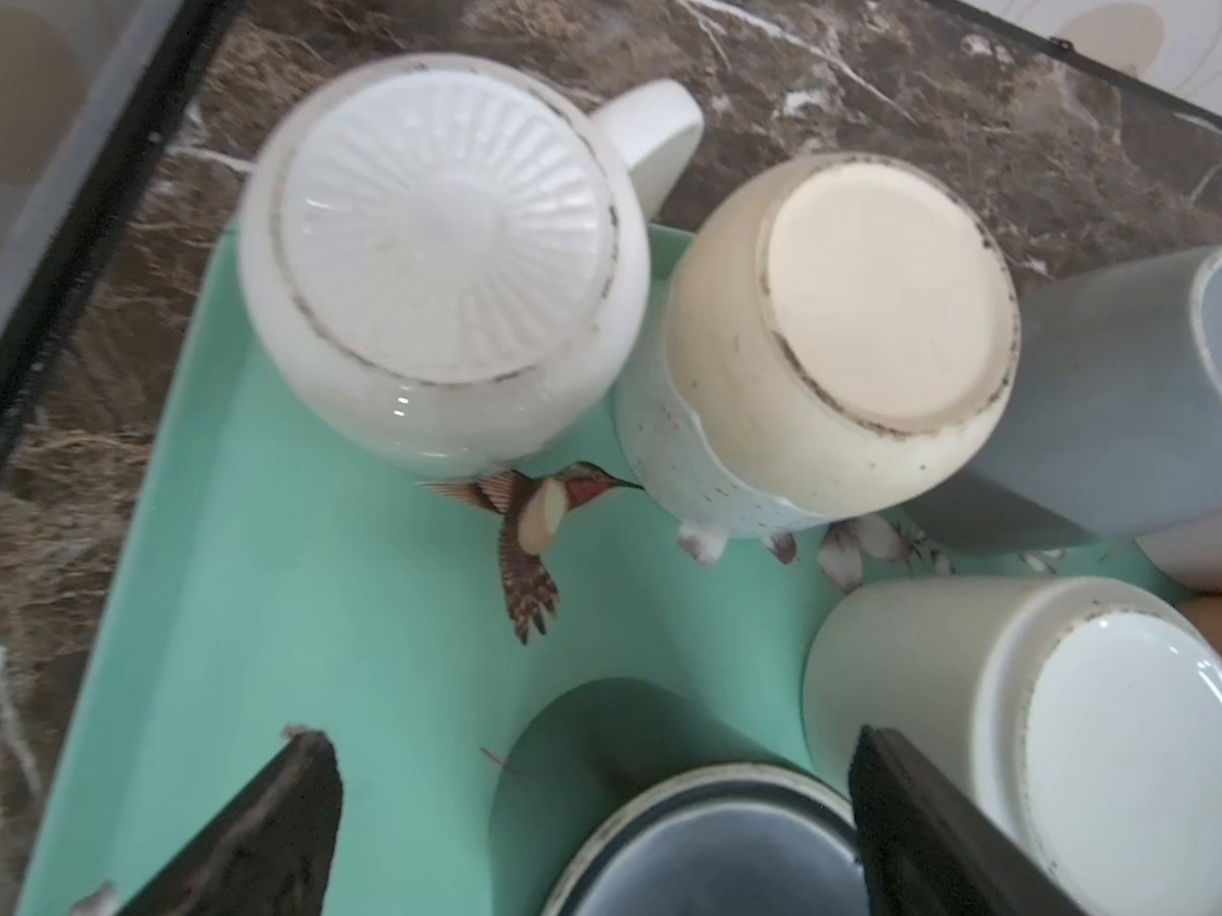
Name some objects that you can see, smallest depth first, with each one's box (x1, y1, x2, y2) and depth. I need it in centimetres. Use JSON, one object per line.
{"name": "white mug", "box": [238, 55, 702, 478], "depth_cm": 13.3}
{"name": "white mug", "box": [614, 154, 1019, 540], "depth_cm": 13.8}

